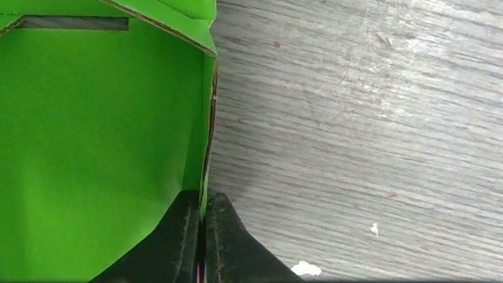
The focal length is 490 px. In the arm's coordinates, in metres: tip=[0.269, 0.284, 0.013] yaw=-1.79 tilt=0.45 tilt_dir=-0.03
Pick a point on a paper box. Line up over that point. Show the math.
Paper box: at (16, 150)
Going straight down, the gripper lands at: (201, 199)
Offset right in the image ≈ -0.052 m
Offset up in the image ≈ 0.019 m
Image right, in the arm's axes = (cos(yaw), sin(yaw)) = (cos(-1.79), sin(-1.79)) = (-0.217, -0.976)
Image up, in the arm's axes = (-sin(yaw), cos(yaw)) = (0.976, -0.217)
Move = offset right · image right + offset up · image up = -0.052 · (-0.217, -0.976) + 0.019 · (0.976, -0.217) = (0.030, 0.047) m
New position = tip + move = (0.269, 0.284) + (0.030, 0.047) = (0.299, 0.331) m
Length of the move = √(0.030² + 0.047²) = 0.056 m
Lined up before moving (within 0.02 m)? 0.056 ≥ 0.02, so no
